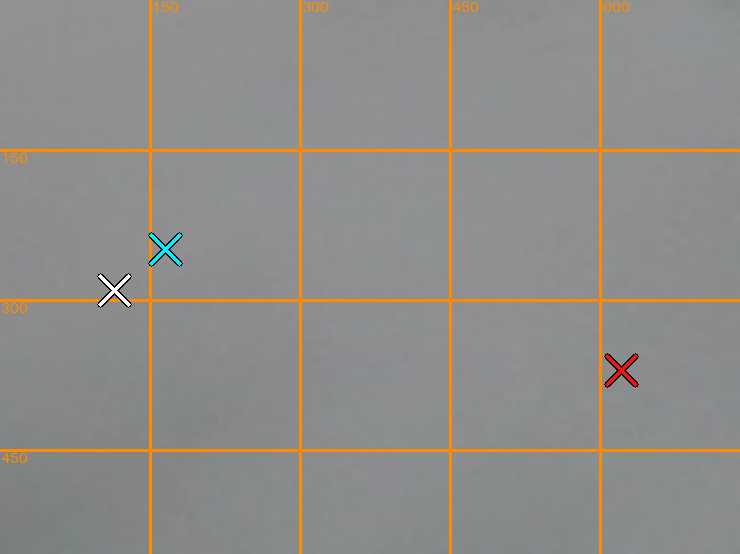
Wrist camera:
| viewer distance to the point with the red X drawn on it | 22.0 cm. |
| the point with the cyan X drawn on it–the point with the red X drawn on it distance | 10.9 cm. |
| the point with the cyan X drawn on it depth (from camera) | 24.1 cm. |
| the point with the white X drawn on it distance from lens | 22.8 cm. |
